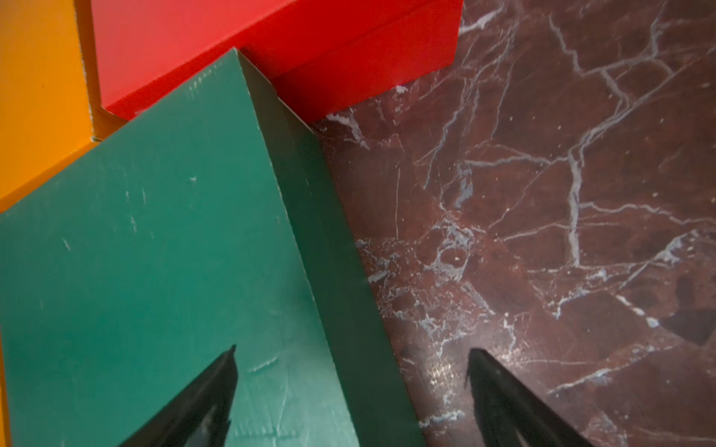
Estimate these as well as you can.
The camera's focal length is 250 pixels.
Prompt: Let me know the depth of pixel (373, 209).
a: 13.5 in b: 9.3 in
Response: b

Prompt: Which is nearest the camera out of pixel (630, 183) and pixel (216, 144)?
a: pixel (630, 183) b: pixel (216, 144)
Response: b

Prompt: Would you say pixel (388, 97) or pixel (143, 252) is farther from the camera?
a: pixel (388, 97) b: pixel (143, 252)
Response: a

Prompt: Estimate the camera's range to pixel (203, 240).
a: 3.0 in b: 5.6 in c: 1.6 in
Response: b

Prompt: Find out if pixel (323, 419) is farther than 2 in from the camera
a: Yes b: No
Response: a

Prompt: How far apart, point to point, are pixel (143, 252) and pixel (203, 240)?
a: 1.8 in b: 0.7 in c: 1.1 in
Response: a

